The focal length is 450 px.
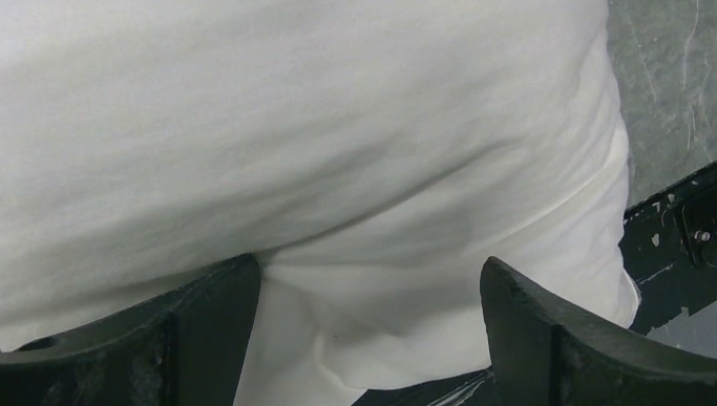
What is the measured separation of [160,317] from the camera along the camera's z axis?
0.09m

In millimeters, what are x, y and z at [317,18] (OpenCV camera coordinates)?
(-10, -47, 117)

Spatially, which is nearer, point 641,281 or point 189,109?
point 189,109

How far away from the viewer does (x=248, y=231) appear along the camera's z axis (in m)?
0.13

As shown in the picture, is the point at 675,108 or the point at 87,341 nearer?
the point at 87,341

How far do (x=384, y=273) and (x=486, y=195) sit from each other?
4.4 cm

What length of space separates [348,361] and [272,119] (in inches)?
3.95

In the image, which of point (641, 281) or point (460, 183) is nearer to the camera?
point (460, 183)

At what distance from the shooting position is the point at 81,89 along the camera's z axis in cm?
10.6

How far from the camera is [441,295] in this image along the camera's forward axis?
0.544ft

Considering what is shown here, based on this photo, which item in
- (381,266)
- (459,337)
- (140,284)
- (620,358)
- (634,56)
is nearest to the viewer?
(620,358)

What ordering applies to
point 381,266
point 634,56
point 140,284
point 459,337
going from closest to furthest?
1. point 140,284
2. point 381,266
3. point 459,337
4. point 634,56

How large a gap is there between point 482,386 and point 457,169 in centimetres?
28.7

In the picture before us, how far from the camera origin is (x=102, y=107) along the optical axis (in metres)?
0.11

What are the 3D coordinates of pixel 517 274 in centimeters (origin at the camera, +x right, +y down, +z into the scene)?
(4.2, 1.9, 11.7)

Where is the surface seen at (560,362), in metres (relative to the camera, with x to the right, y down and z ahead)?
(0.036, 0.028, 0.078)

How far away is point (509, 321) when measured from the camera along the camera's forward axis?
0.360 ft

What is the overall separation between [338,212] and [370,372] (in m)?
0.07

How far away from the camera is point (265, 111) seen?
0.12 m

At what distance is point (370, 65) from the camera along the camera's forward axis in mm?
123

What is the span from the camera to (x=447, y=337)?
17.4 centimetres

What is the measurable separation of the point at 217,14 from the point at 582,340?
0.10 m

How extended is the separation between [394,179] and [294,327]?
0.07 meters
